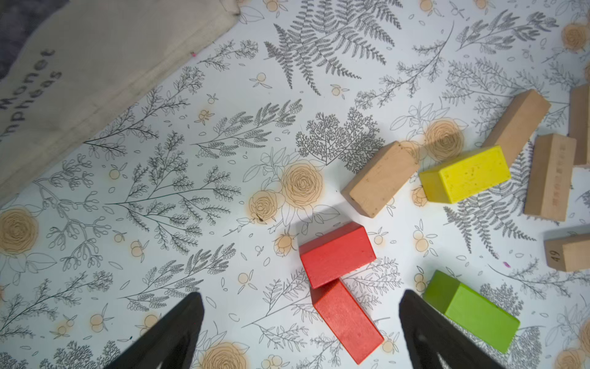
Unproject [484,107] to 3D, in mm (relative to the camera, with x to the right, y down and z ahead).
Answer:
(188, -72, 209)

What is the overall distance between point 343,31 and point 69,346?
37.3cm

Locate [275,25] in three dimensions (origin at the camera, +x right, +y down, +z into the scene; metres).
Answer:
(-0.022, -0.145, 0.203)

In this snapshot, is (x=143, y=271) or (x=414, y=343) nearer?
(x=414, y=343)

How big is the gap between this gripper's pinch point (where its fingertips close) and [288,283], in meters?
0.11

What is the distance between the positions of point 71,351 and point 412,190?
0.34 meters

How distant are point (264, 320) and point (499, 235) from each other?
0.794 feet

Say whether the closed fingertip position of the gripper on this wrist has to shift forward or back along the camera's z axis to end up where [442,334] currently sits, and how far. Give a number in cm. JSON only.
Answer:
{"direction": "back", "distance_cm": 3.1}

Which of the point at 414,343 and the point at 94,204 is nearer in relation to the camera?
the point at 414,343

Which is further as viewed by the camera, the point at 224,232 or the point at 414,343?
the point at 224,232

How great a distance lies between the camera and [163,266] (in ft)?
0.62

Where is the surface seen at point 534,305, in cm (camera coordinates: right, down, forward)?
(23.3, 11.3, 20.4)

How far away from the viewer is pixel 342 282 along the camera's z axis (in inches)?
7.11

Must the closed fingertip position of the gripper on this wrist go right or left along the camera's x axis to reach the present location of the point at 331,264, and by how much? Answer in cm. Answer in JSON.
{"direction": "right", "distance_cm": 2.7}

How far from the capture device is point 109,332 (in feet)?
0.61

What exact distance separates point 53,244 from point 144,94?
15.0 cm

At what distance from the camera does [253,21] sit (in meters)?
0.20

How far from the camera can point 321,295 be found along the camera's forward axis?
6.74 inches

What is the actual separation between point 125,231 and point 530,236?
39.0 cm

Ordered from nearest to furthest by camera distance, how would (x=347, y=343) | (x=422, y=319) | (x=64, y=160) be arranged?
(x=422, y=319), (x=347, y=343), (x=64, y=160)

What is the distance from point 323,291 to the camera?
0.566ft

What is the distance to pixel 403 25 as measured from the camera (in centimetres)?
20.8

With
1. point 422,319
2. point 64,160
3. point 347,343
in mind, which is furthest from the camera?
point 64,160

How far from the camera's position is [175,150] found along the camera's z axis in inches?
7.65

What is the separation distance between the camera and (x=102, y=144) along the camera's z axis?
19.1cm

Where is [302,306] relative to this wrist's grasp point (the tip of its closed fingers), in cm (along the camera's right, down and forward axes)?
(0.4, 5.8, 10.0)

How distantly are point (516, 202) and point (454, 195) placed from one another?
9.2 cm
